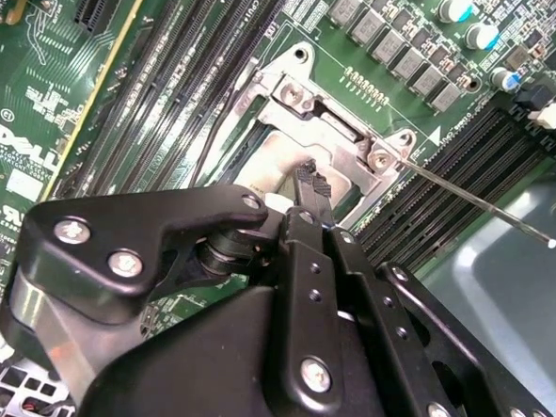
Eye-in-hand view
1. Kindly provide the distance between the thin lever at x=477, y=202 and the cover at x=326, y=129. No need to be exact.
About 0.06 m
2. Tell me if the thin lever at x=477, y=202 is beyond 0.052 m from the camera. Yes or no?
Yes
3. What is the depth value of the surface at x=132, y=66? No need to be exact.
About 0.14 m
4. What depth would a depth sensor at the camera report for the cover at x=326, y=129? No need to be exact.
About 0.15 m
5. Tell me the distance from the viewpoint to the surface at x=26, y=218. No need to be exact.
About 0.07 m
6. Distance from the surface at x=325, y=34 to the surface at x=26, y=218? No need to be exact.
About 0.11 m
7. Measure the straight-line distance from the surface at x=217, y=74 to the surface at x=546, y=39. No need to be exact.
About 0.12 m
